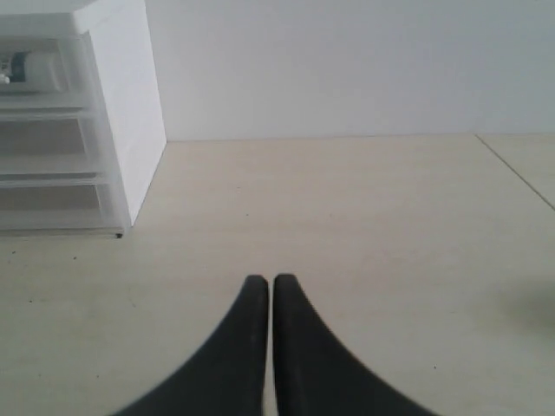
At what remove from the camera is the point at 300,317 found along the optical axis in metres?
0.09

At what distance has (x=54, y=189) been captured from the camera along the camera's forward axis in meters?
0.47

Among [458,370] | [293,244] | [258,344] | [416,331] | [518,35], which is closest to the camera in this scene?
[258,344]

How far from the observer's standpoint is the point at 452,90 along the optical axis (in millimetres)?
665

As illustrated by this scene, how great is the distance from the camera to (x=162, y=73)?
2.092 feet

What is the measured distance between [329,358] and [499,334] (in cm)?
35.0

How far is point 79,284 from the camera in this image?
421 millimetres

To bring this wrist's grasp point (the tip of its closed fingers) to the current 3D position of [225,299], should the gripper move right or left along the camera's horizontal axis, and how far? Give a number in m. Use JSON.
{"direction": "left", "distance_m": 0.047}

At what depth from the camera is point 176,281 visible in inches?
16.64

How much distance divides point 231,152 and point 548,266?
433mm

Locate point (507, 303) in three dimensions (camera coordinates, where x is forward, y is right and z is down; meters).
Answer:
(0.393, 0.210, 0.104)

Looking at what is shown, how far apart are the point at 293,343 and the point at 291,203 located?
0.46 metres

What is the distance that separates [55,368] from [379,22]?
1.847 ft

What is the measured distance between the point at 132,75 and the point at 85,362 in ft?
1.06

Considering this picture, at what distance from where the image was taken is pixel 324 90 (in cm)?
65.8

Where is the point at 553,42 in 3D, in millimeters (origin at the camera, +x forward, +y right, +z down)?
(631, 406, -216)

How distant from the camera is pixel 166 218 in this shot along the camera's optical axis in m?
0.51

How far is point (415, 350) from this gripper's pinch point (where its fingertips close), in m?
0.28

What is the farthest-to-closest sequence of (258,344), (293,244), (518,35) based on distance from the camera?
1. (518,35)
2. (293,244)
3. (258,344)

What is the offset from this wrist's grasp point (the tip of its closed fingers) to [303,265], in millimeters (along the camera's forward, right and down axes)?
(318, 28, 46)

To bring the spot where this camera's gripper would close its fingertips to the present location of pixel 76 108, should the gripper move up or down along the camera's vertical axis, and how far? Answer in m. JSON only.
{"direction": "up", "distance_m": 0.110}

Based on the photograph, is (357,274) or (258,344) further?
(357,274)

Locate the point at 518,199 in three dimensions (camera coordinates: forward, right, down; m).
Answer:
(0.539, 0.302, 0.012)

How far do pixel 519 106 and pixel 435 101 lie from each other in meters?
0.14

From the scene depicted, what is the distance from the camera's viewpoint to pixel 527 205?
1.731ft

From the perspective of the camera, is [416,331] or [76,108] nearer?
[416,331]

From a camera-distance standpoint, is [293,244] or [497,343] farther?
[293,244]
